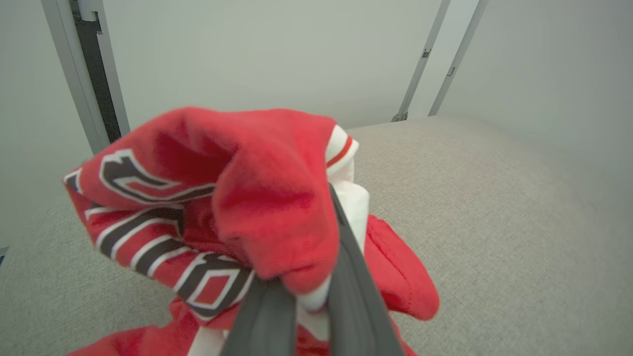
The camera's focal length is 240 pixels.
Input: Point (298, 93) farther than point (228, 100) by? No need to be exact.
Output: by 12 centimeters
Input: Next, the distance between point (74, 116) and point (228, 100). No need to be exact.
Output: Estimated: 30 centimeters.
Input: I need to know: is point (120, 97) over 70 centimeters from the camera? Reply YES or NO.
Output: NO
